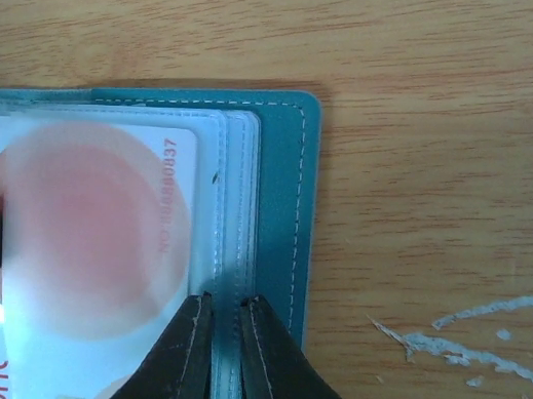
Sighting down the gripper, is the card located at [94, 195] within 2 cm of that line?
no
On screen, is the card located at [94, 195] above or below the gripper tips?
above
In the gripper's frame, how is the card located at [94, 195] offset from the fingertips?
3.2 cm to the left / 2.5 cm up / 1.4 cm forward
